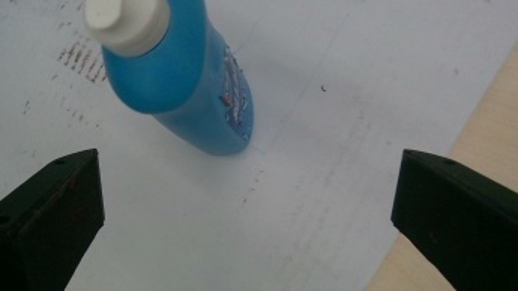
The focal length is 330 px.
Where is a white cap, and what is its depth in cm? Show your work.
Location: (126, 9)
Edge pixels: (84, 14), (168, 14)
Size in pixels = 168 - 84 = 84 px
Real size ≈ 3.3 cm
Distance from the camera = focal length · real size / size in pixels = 330 · 3.3 / 84 = 13.0 cm
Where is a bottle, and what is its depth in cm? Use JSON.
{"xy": [174, 72], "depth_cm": 14.7}
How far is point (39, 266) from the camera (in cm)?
6.5
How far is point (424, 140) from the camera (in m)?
0.26
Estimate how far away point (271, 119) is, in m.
0.30
